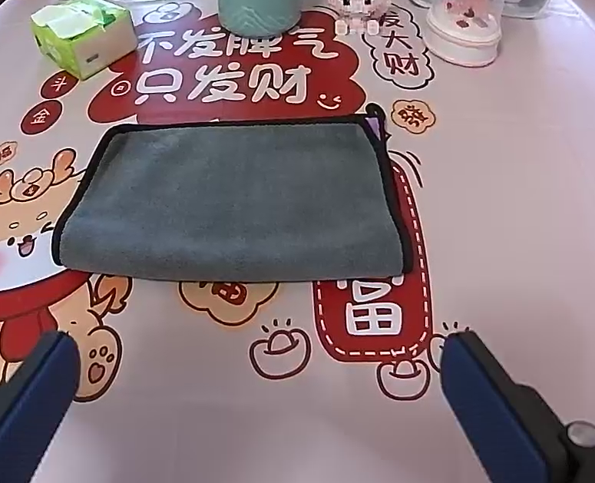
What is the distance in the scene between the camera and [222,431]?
310mm

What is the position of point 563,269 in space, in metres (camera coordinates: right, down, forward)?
(0.245, 0.030, 0.382)

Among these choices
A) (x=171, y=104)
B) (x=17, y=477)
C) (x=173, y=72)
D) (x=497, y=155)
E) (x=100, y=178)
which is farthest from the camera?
(x=173, y=72)

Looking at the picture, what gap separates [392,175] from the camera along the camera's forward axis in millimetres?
433

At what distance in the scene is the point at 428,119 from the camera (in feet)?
1.62

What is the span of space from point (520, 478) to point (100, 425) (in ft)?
1.02

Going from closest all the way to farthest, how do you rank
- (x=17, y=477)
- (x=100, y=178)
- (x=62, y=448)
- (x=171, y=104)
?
(x=17, y=477), (x=62, y=448), (x=100, y=178), (x=171, y=104)

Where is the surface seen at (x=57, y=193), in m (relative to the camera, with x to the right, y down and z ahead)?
(-0.245, -0.046, 0.435)

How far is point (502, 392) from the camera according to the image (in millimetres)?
91

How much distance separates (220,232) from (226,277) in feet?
0.14

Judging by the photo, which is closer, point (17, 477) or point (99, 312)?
point (17, 477)

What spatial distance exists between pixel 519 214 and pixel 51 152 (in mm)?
500

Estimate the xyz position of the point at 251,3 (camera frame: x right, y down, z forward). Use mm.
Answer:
(-55, -300, 538)

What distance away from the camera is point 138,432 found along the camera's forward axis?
307mm

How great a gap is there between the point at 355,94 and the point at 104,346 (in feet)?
1.23

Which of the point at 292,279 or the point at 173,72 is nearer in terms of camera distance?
the point at 292,279

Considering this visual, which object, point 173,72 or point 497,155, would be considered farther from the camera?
point 173,72

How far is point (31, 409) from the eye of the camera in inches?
3.36

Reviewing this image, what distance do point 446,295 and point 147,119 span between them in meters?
0.36

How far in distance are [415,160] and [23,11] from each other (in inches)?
29.79

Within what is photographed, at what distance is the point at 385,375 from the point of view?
0.34m

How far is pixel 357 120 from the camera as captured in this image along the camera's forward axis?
0.46 m

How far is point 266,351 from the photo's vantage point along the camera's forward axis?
0.35 meters
